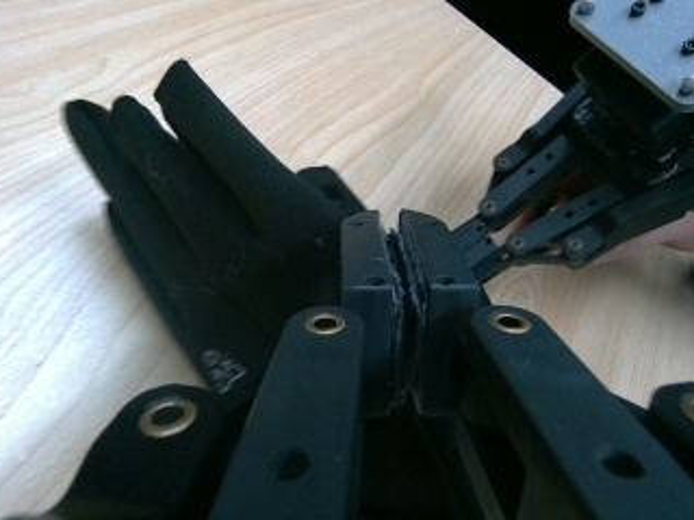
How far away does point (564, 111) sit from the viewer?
0.679 feet

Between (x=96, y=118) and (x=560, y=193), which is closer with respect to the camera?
(x=96, y=118)

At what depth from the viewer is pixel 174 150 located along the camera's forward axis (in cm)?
16.7

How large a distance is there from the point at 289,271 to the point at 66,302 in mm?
87

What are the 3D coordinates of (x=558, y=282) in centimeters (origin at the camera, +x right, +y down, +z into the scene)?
(12.3, 1.3, 27.0)

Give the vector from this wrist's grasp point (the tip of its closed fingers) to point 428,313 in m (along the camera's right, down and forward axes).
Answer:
(0.002, 0.007, -0.027)

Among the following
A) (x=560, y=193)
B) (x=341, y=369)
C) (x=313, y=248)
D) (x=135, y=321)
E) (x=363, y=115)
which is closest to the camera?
(x=341, y=369)

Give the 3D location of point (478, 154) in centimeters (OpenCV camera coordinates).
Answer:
(8.6, -6.9, 30.7)

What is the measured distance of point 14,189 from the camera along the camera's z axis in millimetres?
182

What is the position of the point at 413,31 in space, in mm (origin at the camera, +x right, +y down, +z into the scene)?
(51, -176, 360)

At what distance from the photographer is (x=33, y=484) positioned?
0.454 ft

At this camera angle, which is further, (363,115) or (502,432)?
(363,115)

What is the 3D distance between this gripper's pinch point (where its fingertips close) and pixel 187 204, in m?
0.085

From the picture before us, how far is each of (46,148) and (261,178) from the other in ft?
0.379

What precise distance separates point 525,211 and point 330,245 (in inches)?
4.80

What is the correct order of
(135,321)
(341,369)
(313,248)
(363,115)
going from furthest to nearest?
(363,115), (135,321), (313,248), (341,369)

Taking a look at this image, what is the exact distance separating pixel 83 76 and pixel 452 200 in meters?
0.198

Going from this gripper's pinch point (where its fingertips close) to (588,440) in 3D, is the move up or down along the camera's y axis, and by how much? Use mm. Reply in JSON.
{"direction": "down", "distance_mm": 18}

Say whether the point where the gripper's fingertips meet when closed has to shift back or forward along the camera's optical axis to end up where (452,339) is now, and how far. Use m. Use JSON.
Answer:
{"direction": "back", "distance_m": 0.026}

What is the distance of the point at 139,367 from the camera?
0.165 metres

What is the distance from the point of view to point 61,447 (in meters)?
0.145

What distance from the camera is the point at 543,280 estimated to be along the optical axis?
266 mm

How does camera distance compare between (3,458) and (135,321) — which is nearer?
(3,458)

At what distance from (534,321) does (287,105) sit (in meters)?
0.221

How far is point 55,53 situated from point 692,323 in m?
0.394

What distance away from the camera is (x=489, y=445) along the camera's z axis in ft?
0.239

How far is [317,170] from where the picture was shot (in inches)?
8.64
